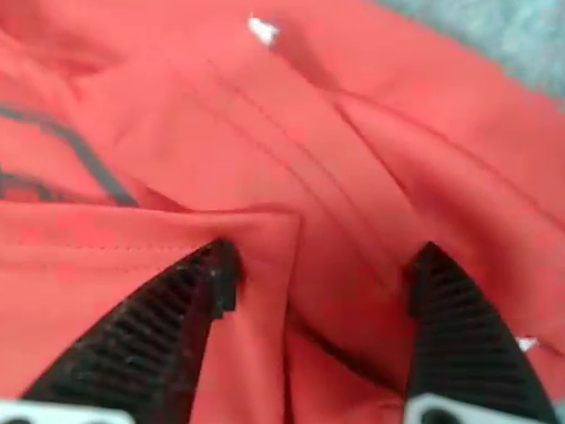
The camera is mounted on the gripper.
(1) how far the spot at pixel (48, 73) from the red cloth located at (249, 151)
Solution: About 0.05m.
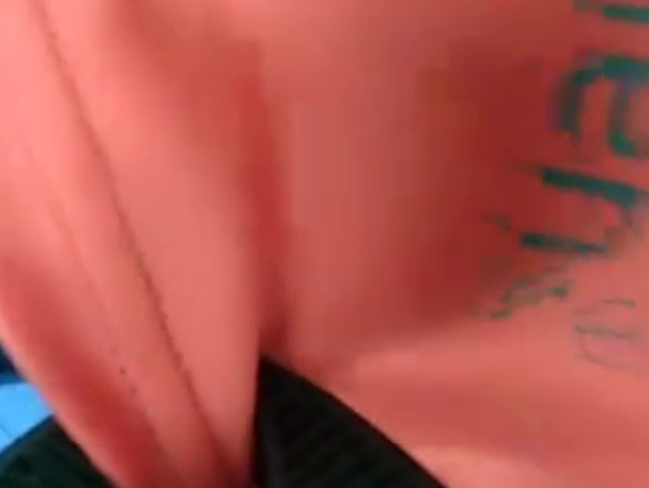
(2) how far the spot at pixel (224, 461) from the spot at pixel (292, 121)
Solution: About 0.04m.
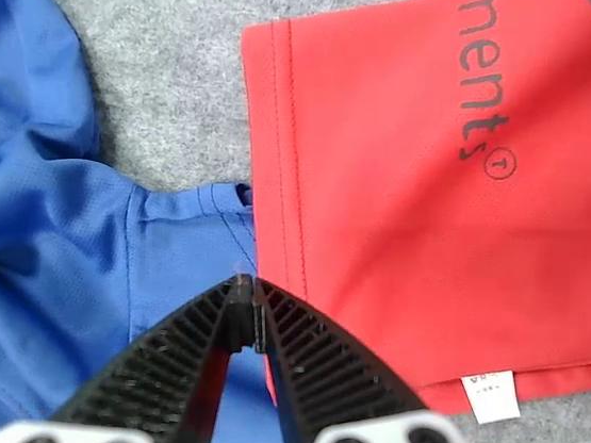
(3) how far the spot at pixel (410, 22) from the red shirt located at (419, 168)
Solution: About 0.05m.
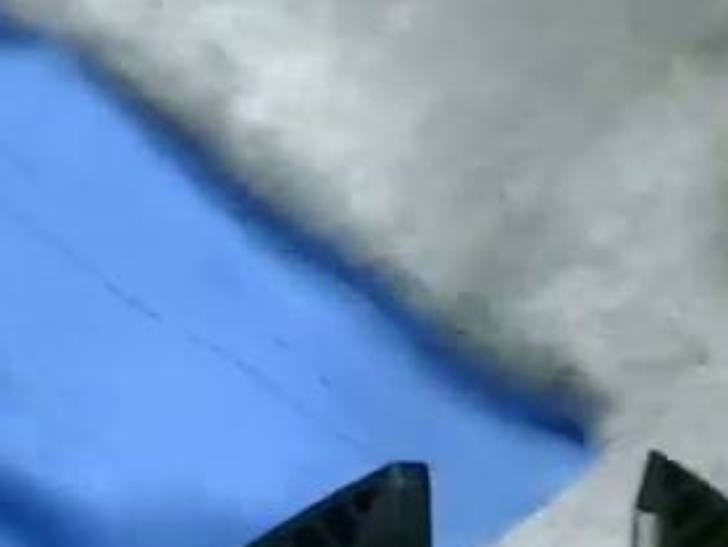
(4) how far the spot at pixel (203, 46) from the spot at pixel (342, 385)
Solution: About 0.05m.
